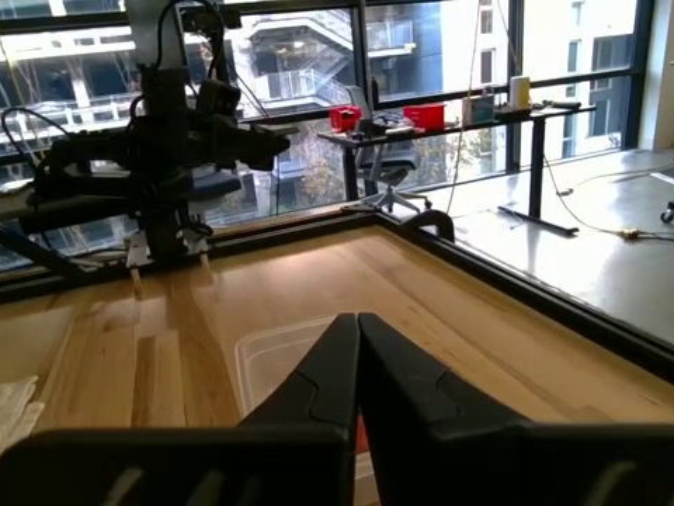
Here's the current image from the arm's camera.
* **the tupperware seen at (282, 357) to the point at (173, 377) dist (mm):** 106
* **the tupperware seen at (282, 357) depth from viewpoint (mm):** 445
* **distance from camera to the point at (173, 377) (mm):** 429
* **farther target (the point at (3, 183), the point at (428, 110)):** point at (3, 183)
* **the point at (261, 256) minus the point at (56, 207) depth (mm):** -267
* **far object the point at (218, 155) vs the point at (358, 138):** point at (358, 138)
